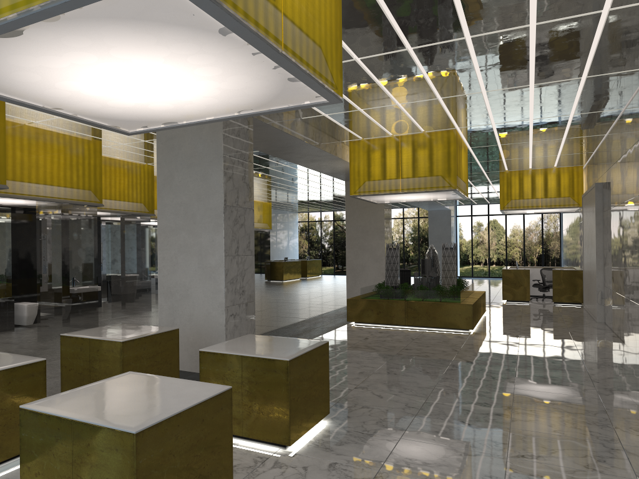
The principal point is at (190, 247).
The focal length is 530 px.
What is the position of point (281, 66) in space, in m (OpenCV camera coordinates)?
(0.82, -1.62, 4.75)

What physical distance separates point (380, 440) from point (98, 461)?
14.2 feet

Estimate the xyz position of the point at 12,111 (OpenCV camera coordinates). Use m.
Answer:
(-4.32, -3.32, 12.98)

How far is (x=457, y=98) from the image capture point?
1220cm

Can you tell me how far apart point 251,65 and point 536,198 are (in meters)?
23.7

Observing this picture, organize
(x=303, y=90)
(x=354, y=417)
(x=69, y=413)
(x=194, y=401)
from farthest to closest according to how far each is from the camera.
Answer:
(x=354, y=417), (x=303, y=90), (x=194, y=401), (x=69, y=413)

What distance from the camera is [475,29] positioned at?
27.3 ft

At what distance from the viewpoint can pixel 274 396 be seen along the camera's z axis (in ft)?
21.6

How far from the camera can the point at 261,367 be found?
6660mm

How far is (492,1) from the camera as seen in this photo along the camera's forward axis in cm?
737

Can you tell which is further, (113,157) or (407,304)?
(113,157)

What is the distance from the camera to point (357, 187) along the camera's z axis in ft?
55.2

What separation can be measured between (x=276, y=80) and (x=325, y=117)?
362 inches

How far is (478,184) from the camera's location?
29191 millimetres

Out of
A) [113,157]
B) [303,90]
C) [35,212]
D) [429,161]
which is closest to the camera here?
[303,90]

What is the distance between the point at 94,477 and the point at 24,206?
1447 cm

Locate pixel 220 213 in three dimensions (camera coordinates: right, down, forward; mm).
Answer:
(603, -670, 10484)

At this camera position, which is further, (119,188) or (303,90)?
(119,188)

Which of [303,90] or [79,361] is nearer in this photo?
[303,90]

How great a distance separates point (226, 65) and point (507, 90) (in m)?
9.58

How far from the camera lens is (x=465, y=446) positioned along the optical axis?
6.66 meters

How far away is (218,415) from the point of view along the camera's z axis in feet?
16.4

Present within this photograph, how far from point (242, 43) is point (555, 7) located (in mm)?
6050
